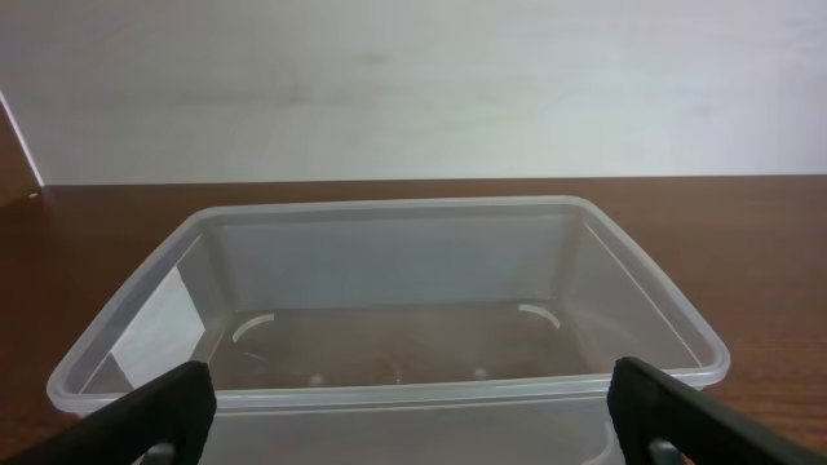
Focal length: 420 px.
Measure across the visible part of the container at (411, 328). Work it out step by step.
Physical size ≈ 31.8 cm
Opposite edges: (85, 330), (712, 330)
Apparent size = 712 − 85 = 627 px
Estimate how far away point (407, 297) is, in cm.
37.3
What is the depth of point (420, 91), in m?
0.57
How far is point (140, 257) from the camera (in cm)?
45.0
